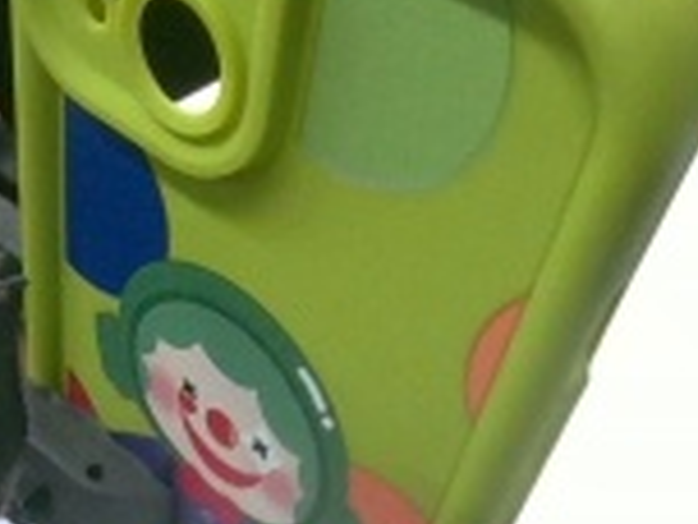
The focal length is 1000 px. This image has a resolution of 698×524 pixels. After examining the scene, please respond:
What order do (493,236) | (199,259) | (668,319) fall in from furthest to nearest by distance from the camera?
(668,319) > (199,259) > (493,236)

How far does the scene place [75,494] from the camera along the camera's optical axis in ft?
0.45

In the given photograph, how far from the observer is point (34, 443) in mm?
137

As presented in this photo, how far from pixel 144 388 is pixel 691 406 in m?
0.27

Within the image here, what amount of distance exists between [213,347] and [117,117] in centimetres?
2.6

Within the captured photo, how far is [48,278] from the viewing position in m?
0.13

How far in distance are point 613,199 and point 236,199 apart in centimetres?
3.6

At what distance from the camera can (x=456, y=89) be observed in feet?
0.23

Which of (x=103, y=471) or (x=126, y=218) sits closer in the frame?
(x=126, y=218)

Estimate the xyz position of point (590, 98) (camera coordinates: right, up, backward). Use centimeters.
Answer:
(1.5, 1.0, -6.2)

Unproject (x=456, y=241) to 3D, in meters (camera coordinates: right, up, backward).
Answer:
(0.008, 0.002, -0.074)

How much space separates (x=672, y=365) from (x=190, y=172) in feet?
1.02

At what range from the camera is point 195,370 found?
0.356 feet

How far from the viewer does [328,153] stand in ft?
0.26

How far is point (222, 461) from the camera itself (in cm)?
11.6

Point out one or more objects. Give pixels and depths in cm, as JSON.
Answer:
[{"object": "case", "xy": [332, 241], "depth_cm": 8.3}]

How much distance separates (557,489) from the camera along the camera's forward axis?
328 mm

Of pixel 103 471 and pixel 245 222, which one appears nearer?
pixel 245 222
